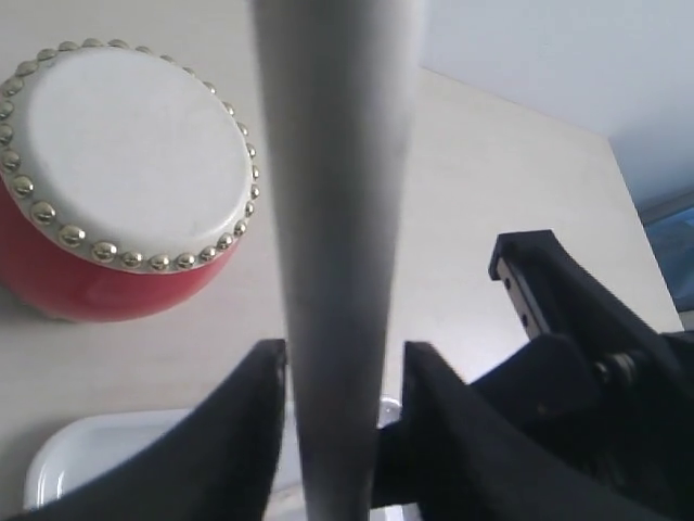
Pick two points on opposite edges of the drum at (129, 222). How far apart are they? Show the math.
Actual size ≈ 13.6 cm
Edges: (129, 49), (129, 318)
Size in the image = 318 - 49 = 269 px
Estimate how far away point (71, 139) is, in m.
0.234
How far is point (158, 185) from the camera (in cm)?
25.1
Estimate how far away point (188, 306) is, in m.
0.353
